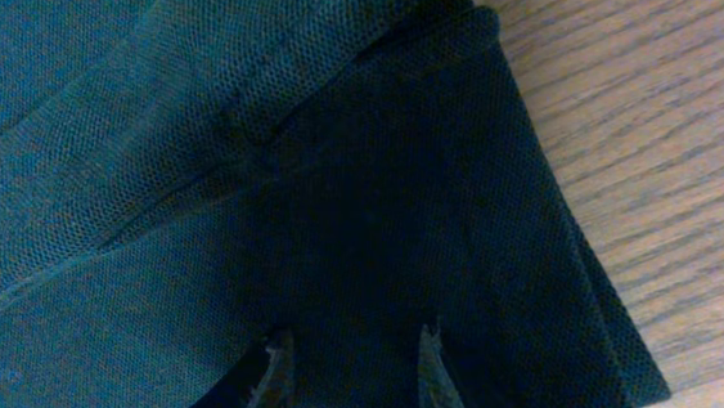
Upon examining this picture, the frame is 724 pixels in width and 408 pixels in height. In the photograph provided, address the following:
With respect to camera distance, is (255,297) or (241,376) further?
(255,297)

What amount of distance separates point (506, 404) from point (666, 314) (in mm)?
55

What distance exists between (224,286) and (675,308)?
0.104 meters

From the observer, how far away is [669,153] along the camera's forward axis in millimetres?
90

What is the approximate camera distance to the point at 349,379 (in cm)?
10.0

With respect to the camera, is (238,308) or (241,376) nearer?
(241,376)

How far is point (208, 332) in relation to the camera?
0.338 ft

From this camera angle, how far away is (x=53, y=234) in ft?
0.325

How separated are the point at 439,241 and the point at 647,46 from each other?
0.060 m

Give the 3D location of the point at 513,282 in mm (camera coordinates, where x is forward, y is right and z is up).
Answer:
(90, 33, -17)

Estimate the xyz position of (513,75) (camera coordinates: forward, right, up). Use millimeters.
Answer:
(90, 33, 28)

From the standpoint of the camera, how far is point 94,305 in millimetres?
105

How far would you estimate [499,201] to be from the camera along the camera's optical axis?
3.54 inches

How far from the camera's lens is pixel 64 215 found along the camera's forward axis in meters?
0.098

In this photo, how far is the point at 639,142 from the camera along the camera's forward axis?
0.295 ft

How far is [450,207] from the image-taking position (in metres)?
0.093

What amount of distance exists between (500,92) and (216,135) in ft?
0.201

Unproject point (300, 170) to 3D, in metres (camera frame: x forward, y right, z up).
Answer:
(0.095, -0.014, 0.008)

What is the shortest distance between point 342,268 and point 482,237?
0.106ft

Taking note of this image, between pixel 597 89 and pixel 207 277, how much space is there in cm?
9.9

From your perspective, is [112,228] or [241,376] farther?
[112,228]
